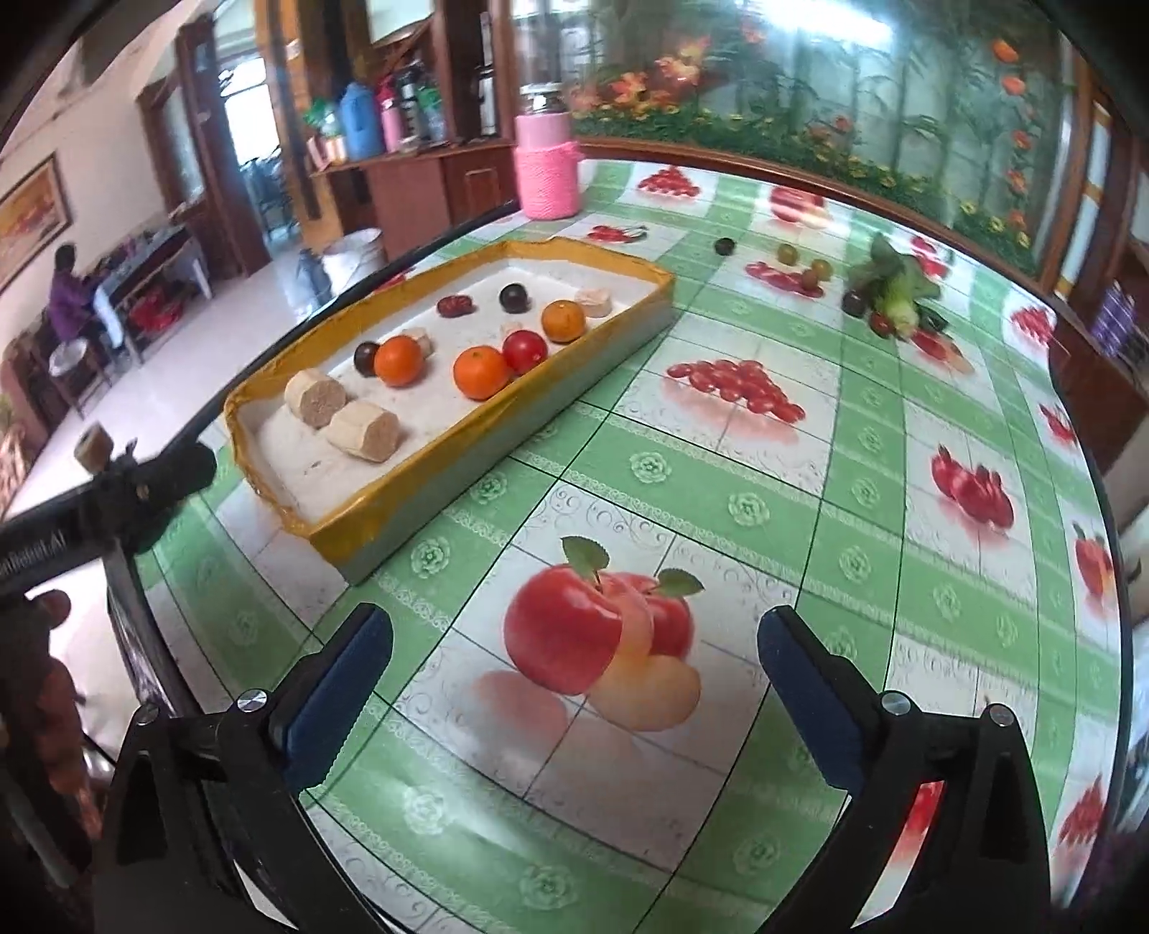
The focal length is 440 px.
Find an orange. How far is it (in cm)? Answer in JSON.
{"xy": [480, 371], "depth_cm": 25.6}
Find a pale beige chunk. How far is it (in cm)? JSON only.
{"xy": [360, 429], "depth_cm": 22.2}
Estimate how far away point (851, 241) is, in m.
0.429
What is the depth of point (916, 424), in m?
0.252
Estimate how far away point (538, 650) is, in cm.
17.6
